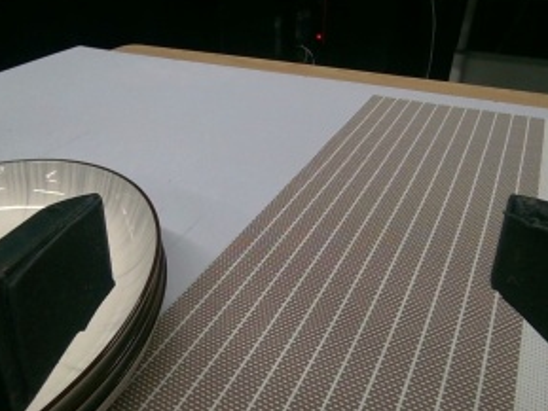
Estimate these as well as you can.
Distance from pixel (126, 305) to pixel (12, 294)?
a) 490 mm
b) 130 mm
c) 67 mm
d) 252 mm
b)
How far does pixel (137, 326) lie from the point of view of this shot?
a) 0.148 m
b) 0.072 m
a)
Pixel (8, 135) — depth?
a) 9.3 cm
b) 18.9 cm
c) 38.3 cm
c)
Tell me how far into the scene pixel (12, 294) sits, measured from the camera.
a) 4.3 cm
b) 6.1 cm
b)
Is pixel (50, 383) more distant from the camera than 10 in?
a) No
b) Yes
a)
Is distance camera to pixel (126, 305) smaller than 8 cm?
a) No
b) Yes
a)
